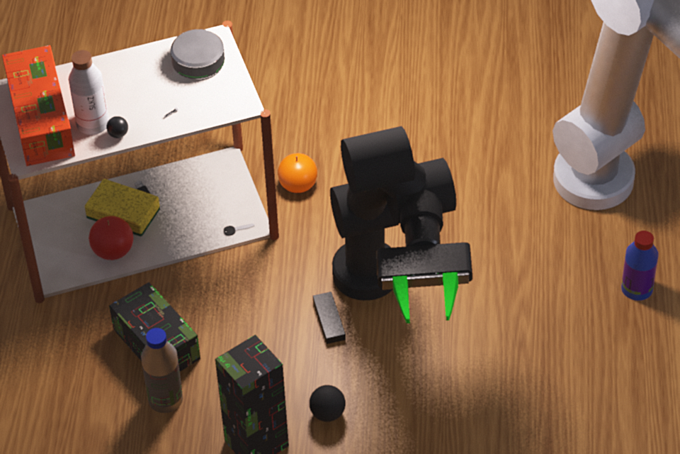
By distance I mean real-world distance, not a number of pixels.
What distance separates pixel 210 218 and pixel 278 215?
11.3cm

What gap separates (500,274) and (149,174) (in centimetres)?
63.1

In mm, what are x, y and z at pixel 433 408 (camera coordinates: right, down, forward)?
(145, 282, 3095)

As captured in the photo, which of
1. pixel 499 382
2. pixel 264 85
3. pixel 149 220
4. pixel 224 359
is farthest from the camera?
pixel 264 85

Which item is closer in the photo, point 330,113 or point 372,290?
point 372,290

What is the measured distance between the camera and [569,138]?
3273mm

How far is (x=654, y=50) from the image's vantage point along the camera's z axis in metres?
3.591

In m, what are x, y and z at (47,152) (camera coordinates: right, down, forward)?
(-0.445, -0.114, 3.028)

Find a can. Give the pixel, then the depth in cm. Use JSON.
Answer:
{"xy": [197, 54], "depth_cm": 313.9}

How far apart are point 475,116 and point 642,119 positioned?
0.340 m

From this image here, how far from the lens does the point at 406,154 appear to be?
9.539ft

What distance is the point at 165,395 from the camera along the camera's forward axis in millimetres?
3067

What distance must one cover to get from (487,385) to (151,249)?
61.2 centimetres

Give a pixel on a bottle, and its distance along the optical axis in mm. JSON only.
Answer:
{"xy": [88, 94], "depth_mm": 3012}

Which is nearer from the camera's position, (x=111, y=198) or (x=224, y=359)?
(x=224, y=359)

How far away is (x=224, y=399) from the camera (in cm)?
296.0

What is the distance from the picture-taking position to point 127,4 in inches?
145.70

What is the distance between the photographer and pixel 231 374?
288.2cm

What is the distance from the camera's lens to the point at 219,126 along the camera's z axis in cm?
309.0
